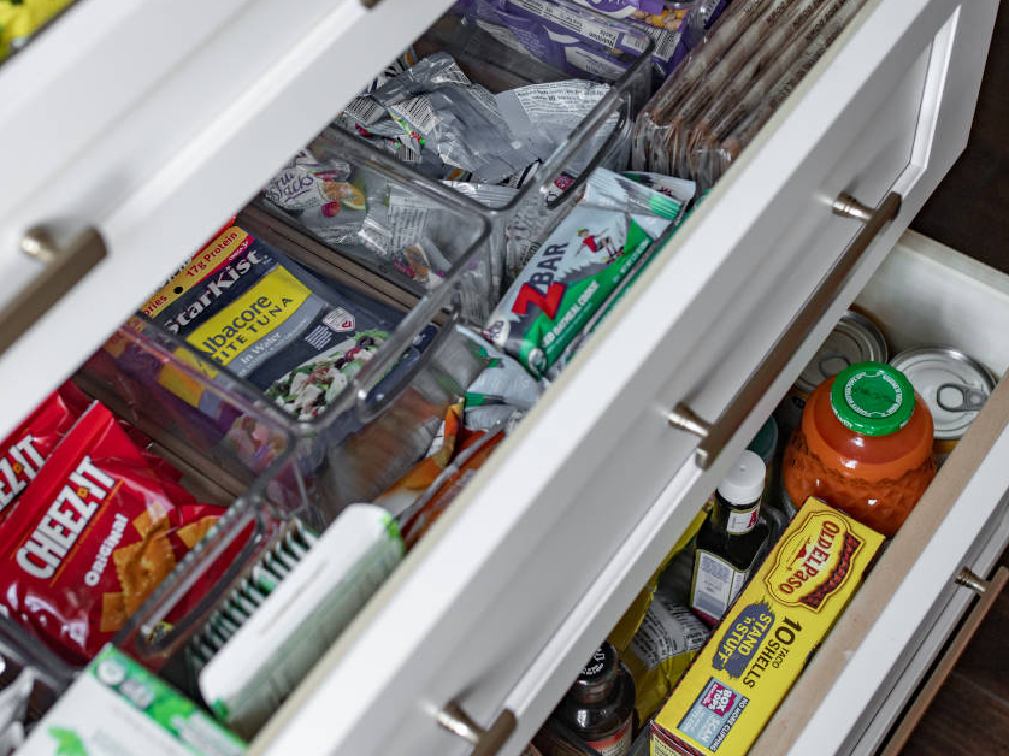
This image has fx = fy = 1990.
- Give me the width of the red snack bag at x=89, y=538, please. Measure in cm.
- 11 cm
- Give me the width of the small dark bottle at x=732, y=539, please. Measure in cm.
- 5 cm
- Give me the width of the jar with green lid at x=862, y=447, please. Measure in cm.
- 9 cm
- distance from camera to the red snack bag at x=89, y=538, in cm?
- 109 cm
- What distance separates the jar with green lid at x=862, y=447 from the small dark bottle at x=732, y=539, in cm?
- 11 cm
